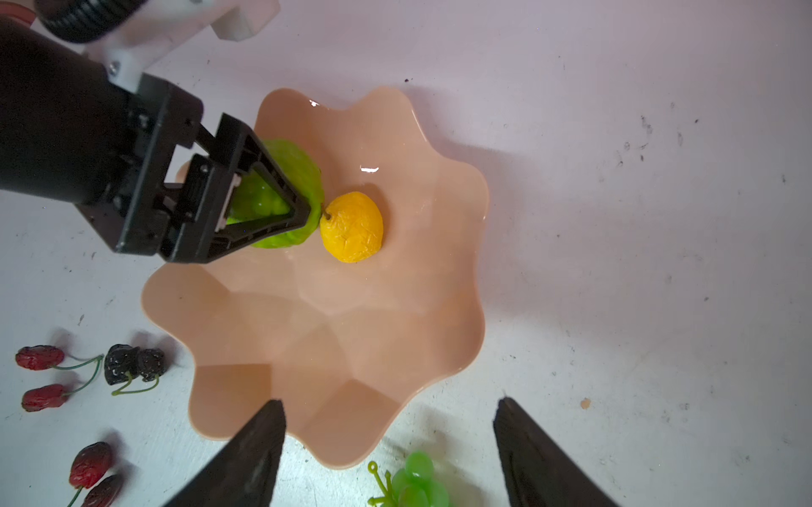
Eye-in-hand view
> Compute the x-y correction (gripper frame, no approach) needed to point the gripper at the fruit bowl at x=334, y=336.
Aligning the claw with the fruit bowl at x=334, y=336 in gripper coordinates takes 1.7 inches to the left and 3.0 inches down.
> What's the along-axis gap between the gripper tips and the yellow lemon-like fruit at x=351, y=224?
Looks like 5.6 inches.
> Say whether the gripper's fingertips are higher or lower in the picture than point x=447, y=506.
The gripper's fingertips are higher in the picture.
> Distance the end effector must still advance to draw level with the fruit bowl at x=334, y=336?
4.7 inches along the approach axis.
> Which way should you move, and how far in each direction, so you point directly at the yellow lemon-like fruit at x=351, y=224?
Shift it 1.1 inches to the left and 0.3 inches up.
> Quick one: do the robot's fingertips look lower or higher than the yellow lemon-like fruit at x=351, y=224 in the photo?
In the photo, the robot's fingertips appear lower than the yellow lemon-like fruit at x=351, y=224.
